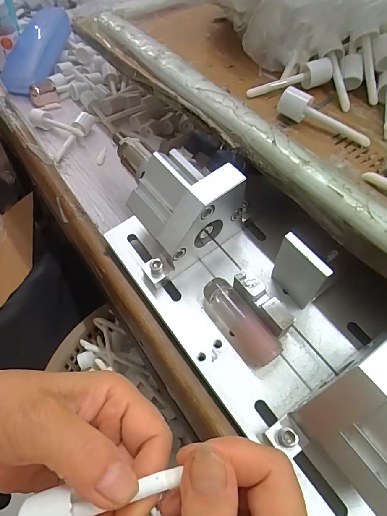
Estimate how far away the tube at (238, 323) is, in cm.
24.3
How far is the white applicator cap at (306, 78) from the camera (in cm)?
28.8
